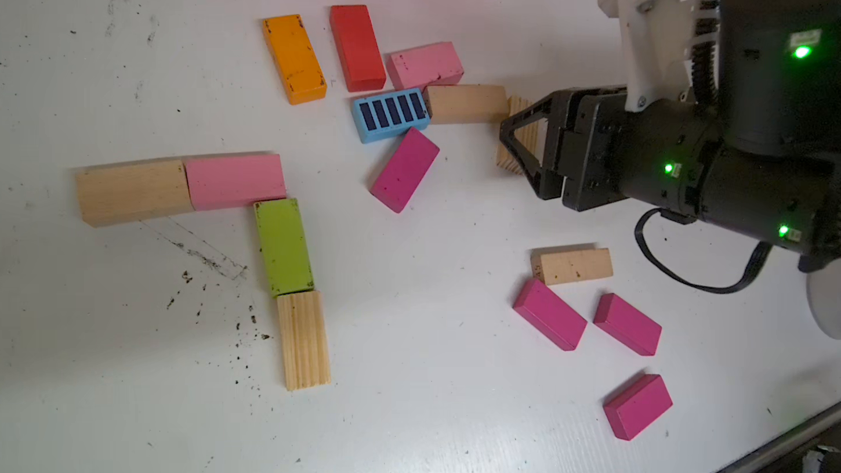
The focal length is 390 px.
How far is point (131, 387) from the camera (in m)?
0.235
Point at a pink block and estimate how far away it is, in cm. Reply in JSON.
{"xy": [539, 306], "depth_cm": 31.5}
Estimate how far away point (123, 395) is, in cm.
23.4
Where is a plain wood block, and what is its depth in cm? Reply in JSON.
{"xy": [300, 306], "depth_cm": 25.9}
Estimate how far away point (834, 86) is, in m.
0.145
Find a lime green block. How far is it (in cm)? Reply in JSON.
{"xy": [276, 213], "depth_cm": 26.2}
